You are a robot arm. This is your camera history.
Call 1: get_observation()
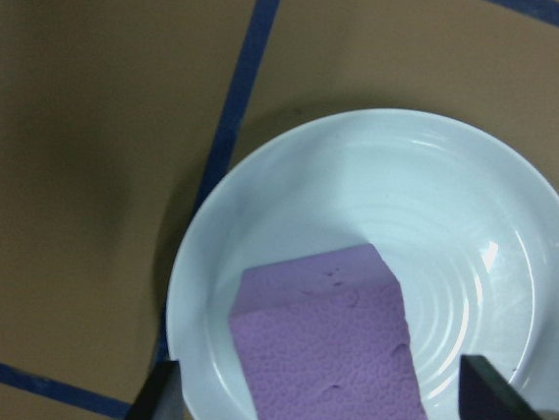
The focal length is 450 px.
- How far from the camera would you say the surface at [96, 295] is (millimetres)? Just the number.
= 233
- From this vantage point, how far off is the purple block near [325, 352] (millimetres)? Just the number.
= 161
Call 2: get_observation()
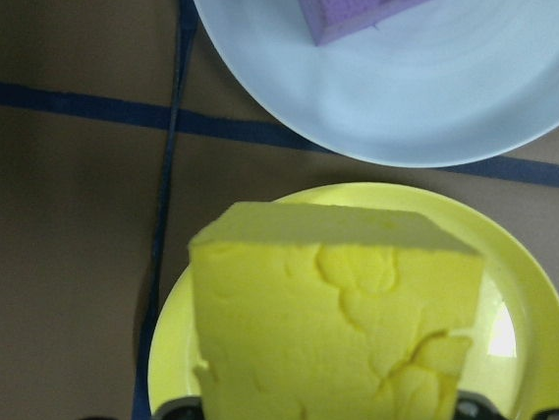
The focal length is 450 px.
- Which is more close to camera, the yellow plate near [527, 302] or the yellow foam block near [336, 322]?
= yellow foam block
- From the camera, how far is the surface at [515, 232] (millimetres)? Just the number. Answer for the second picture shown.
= 214
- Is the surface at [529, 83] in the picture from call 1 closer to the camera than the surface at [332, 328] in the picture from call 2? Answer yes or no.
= No
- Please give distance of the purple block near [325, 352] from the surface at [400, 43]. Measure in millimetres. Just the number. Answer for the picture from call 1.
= 143
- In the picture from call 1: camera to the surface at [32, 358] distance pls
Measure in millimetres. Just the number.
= 239
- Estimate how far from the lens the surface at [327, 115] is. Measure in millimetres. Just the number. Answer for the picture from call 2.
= 200
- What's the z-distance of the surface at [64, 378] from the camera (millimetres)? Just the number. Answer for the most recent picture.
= 236
